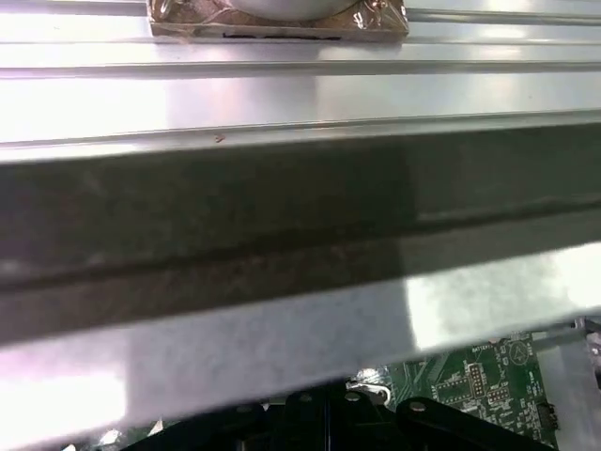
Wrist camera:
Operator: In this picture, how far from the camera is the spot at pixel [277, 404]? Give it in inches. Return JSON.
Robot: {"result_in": 4.5}
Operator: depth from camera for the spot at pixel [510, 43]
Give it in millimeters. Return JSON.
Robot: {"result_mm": 269}
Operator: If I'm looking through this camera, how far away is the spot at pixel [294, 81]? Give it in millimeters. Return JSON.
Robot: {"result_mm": 225}
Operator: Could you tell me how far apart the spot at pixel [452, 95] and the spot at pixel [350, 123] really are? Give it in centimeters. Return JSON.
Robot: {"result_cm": 7.9}
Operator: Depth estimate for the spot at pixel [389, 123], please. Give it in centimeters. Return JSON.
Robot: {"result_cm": 23.4}
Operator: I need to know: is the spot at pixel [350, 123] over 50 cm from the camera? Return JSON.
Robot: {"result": false}
